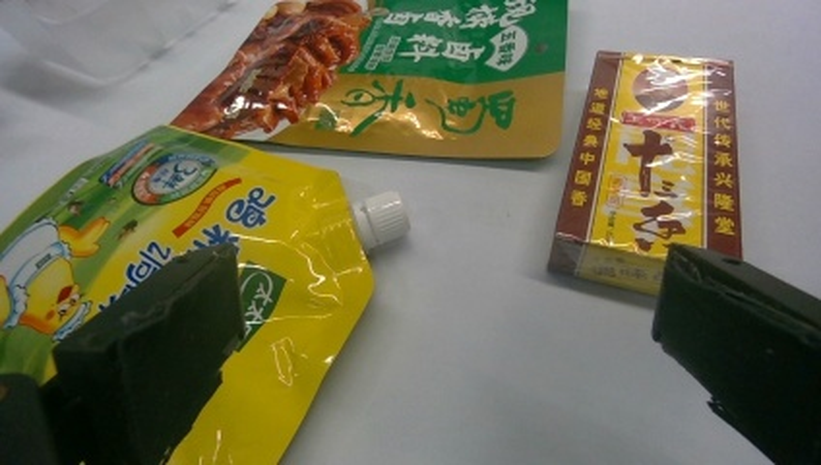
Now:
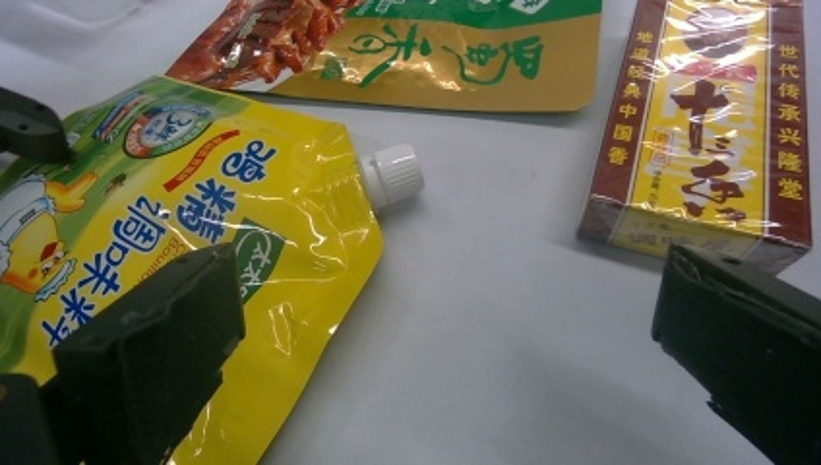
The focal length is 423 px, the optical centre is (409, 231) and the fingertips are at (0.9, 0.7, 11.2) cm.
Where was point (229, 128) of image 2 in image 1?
[231, 177]
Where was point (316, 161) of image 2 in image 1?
[312, 207]
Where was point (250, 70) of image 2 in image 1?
[250, 121]
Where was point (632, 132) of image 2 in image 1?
[590, 177]
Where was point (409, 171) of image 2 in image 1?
[396, 216]
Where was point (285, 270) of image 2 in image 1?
[286, 307]
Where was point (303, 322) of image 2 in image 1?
[302, 355]
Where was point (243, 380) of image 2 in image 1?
[249, 410]
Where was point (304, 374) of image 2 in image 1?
[305, 403]
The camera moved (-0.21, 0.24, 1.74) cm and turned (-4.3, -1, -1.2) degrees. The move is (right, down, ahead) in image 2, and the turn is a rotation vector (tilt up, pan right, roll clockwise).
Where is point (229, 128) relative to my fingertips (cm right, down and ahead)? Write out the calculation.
Match in image 1: (231, 177)
Lens distortion: small, but the shift is too small to rely on once the turn is undone
Depth by eye: about 18.2 cm
Right of the camera = (x - centre x) * depth / focal length = (229 - 409) * 18.2 / 423 = -7.7 cm
Down from the camera = (y - centre y) * depth / focal length = (128 - 231) * 18.2 / 423 = -4.4 cm
Offset = (right, down, depth) - fingertips = (-7.7, -4.4, 18.2) - (0.9, 0.7, 11.2) = (-8.6, -5.1, 7.0) cm
Is that point where the fingertips would close? no
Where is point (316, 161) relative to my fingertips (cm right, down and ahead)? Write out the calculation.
Match in image 1: (312, 207)
Lens distortion: small
Corrected for the turn = (312, 207) rotated by (4.3, 1, 1.2) degrees = (320, 173)
Shift in y = 173 - 161 = 12 px
Pixels from centre = 173 - 231 = -58 px
Depth = (focal length * move down - pixels from centre * move ahead) / shift = (423 * 0.24 - (-58) * 1.74) / 12 = (101.52 - (-100.92)) / 12 = 202.44 / 12 = 16.9 cm
Right of the camera = (x - centre x) * depth / focal length = (316 - 409) * 16.9 / 423 = -3.7 cm
Down from the camera = (y - centre y) * depth / focal length = (161 - 231) * 16.9 / 423 = -2.8 cm
Offset = (right, down, depth) - fingertips = (-3.7, -2.8, 16.9) - (0.9, 0.7, 11.2) = (-4.6, -3.5, 5.7) cm
Is that point where the fingertips would close? no
